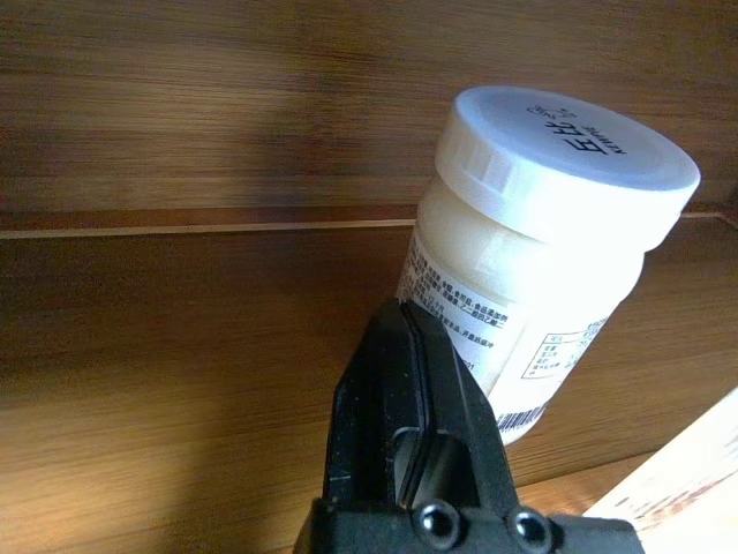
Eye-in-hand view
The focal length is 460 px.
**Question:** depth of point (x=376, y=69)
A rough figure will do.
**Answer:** Its depth is about 21 centimeters.

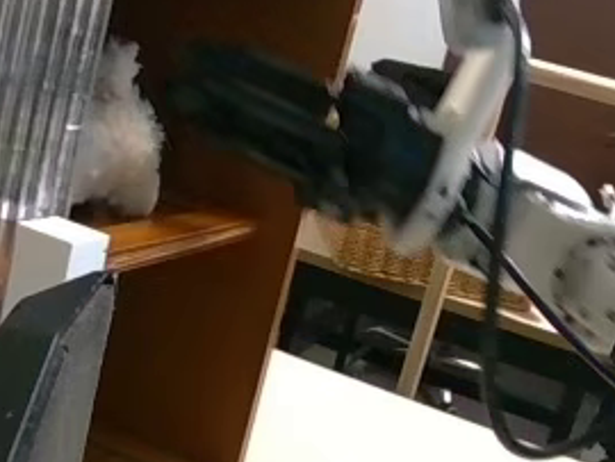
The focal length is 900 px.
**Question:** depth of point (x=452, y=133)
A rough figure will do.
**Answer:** Its depth is about 36 centimeters.

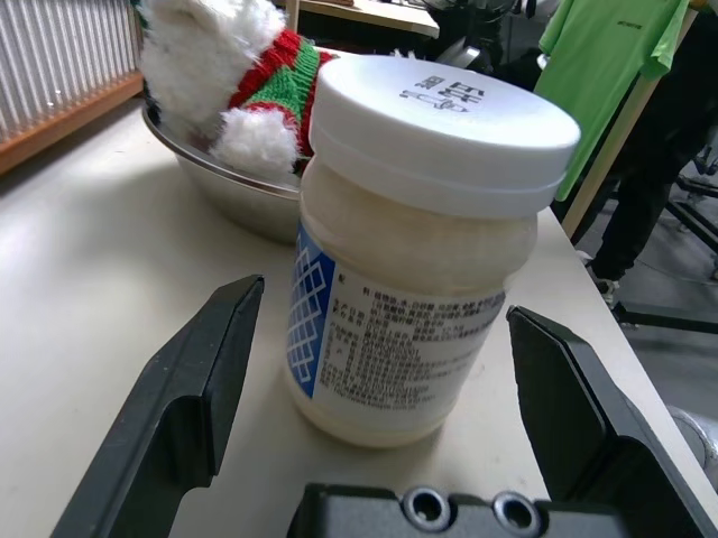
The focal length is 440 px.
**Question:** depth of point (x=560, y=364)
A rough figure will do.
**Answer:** Its depth is about 9 centimeters.

